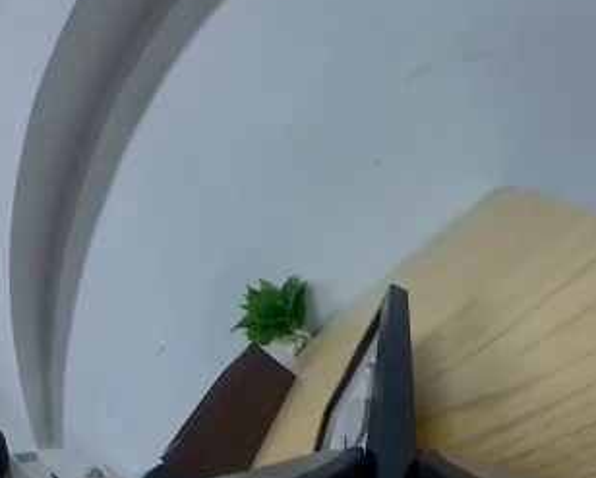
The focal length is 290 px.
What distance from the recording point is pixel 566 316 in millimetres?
128

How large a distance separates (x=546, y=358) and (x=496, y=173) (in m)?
0.399

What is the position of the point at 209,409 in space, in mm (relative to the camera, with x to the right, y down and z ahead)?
(-132, 222, 365)

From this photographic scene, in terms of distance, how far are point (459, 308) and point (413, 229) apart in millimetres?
277

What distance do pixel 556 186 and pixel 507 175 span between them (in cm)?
9.1

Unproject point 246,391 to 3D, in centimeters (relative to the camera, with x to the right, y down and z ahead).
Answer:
(-8.7, 22.3, 41.3)

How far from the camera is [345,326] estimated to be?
48.9 cm

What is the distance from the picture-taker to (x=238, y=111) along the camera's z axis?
57.0 centimetres

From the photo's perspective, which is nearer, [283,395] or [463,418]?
[463,418]

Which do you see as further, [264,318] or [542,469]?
[264,318]

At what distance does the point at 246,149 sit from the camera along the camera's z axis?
583 mm

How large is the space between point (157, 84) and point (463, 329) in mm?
730

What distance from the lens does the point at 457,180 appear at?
1.476ft

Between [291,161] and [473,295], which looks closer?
[473,295]

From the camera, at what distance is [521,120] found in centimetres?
38.6

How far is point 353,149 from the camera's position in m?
0.508

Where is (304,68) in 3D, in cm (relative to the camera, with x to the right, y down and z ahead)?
(-0.1, -29.5, 50.6)

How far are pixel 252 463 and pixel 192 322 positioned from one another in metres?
0.485

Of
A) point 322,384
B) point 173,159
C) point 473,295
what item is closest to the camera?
point 473,295

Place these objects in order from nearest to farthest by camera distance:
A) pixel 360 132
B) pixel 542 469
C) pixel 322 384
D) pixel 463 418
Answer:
pixel 542 469
pixel 463 418
pixel 322 384
pixel 360 132

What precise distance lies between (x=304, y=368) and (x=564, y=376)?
44.3 centimetres

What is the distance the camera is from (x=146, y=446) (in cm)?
118.3

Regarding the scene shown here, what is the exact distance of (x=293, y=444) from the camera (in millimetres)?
294
